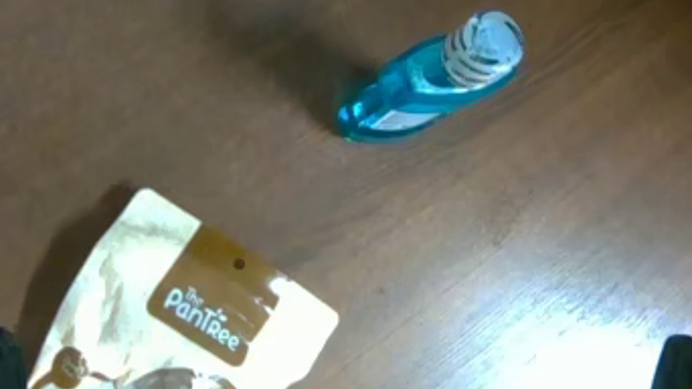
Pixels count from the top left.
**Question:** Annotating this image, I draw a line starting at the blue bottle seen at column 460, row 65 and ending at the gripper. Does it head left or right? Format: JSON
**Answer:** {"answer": "left"}

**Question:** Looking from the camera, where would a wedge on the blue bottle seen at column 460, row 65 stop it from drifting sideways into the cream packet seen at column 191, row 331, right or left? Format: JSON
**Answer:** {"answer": "left"}

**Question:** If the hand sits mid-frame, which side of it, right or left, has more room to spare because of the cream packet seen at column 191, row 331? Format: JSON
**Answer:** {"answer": "right"}

